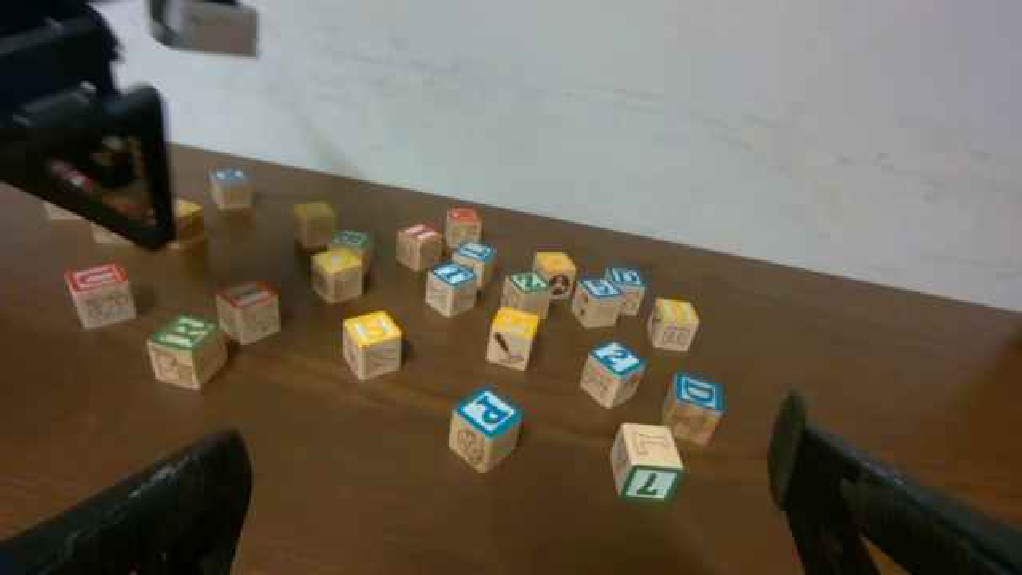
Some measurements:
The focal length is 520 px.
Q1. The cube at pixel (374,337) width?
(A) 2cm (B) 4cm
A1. B

